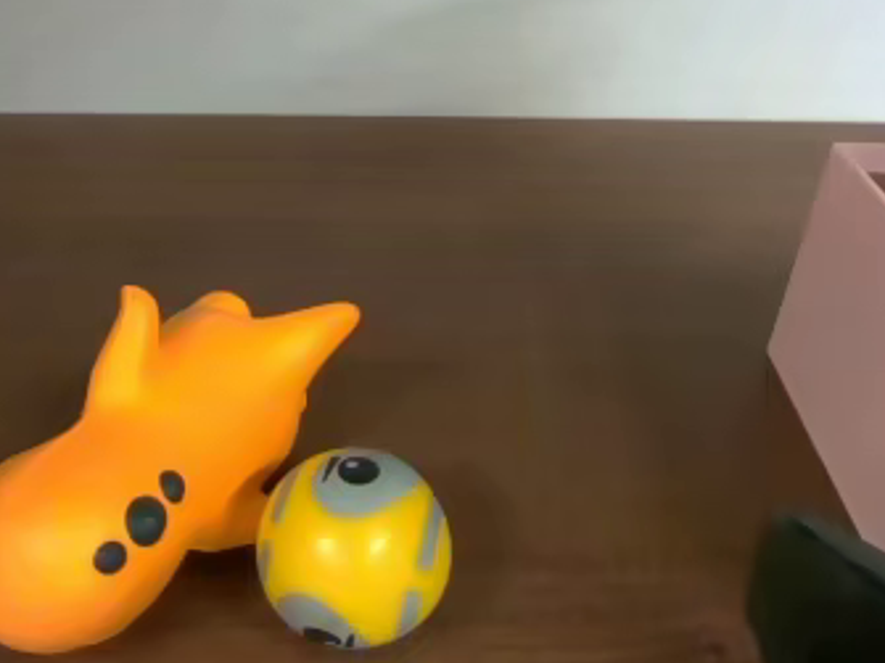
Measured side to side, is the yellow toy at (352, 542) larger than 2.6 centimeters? yes
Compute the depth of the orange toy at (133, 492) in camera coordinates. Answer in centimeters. ~24.4 centimeters
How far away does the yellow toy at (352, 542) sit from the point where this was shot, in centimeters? ~23.9 centimeters
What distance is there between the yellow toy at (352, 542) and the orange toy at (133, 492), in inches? ~2.5 inches
